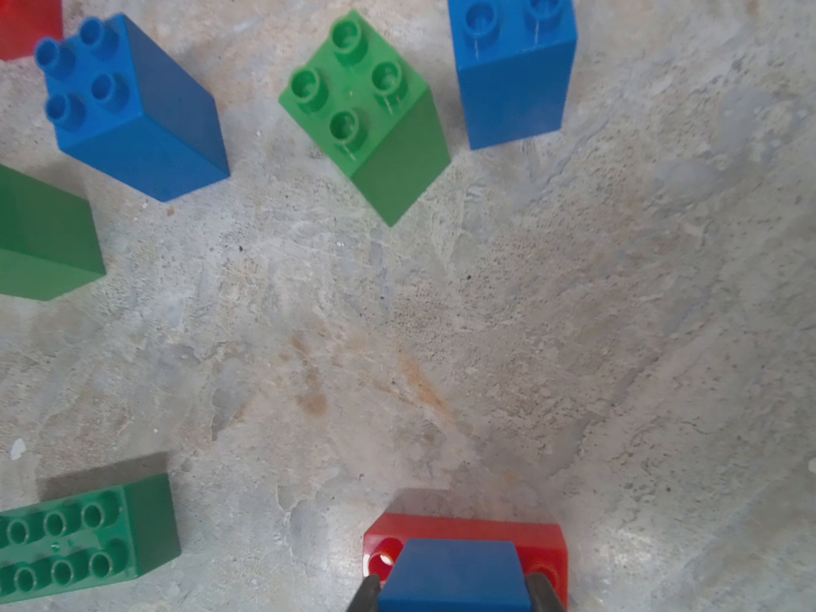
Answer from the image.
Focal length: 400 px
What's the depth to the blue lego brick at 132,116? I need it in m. 0.118 m.
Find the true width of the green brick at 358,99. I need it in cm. 3.1 cm.
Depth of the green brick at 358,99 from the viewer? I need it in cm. 10.8 cm.
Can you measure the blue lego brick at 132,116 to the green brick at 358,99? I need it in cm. 7.0 cm.
